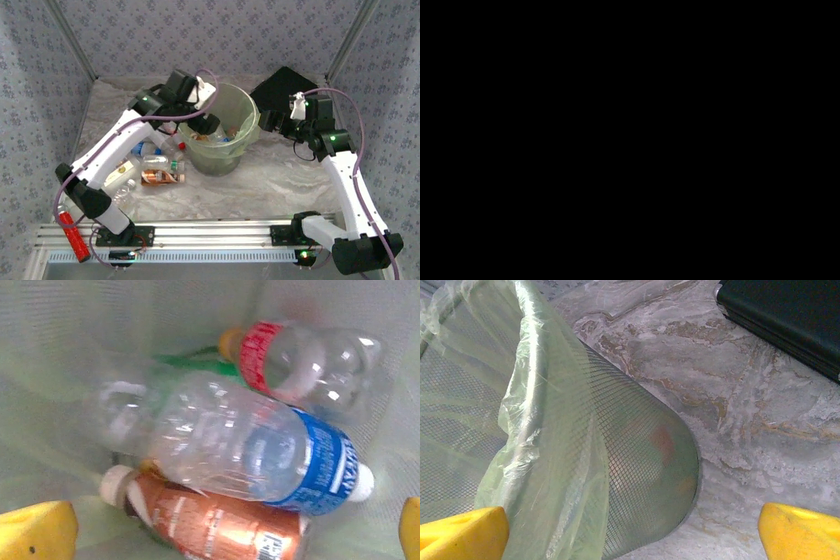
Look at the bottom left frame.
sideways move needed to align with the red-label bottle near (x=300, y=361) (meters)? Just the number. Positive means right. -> 0.043
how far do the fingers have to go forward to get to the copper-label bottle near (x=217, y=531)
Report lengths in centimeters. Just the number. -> 10.2
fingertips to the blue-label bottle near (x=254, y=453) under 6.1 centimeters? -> No
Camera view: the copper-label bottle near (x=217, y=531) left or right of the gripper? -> left
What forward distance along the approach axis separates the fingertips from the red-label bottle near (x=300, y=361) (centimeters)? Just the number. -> 15.4
